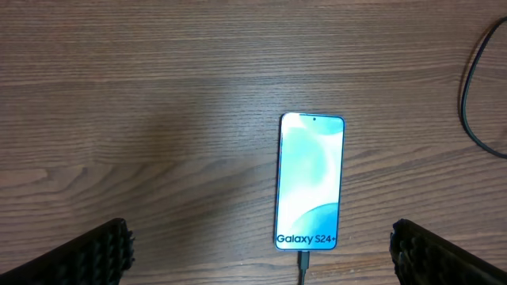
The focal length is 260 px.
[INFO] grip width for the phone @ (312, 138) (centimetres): 7.4
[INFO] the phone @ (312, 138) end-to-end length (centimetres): 15.8
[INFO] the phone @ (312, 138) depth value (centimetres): 29.4
